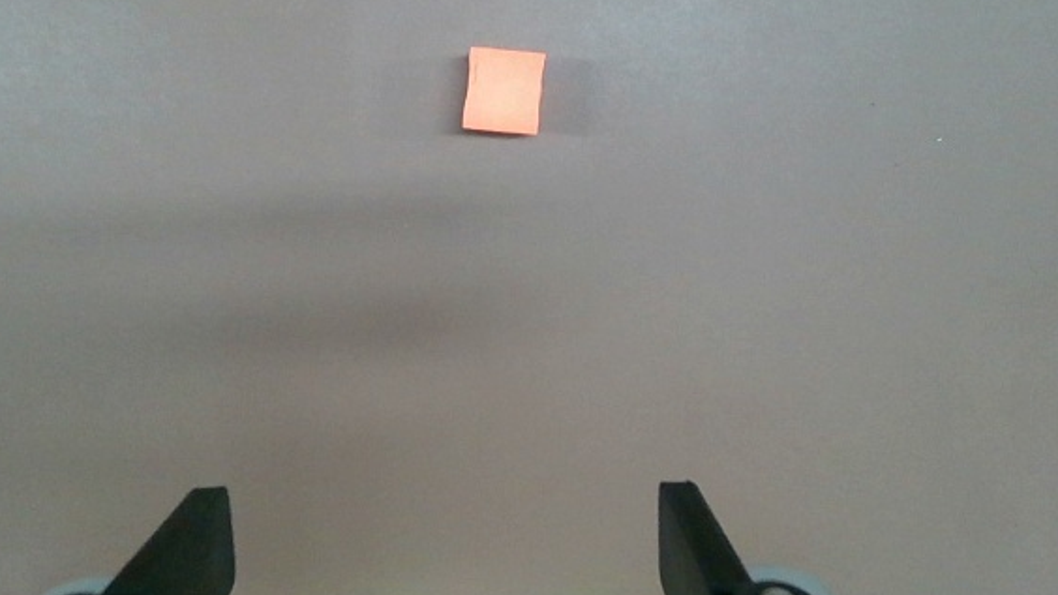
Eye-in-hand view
Could a parallel gripper set to 0.044 m close around the orange block? Reply YES or NO. Answer: NO
How far away from the viewer does the orange block sit? Answer: roughly 0.571 m
